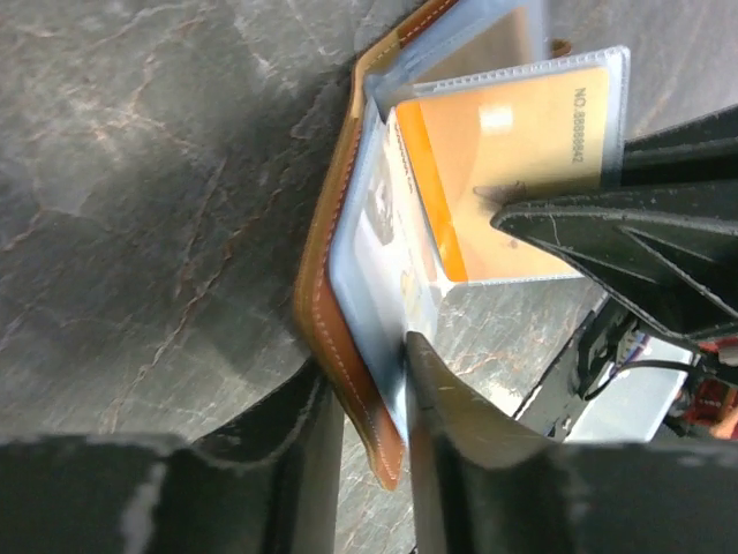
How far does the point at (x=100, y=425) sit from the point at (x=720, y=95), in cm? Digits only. 51.9
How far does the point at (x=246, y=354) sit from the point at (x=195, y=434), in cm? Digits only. 2.7
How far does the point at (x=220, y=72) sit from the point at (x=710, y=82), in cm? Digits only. 43.2
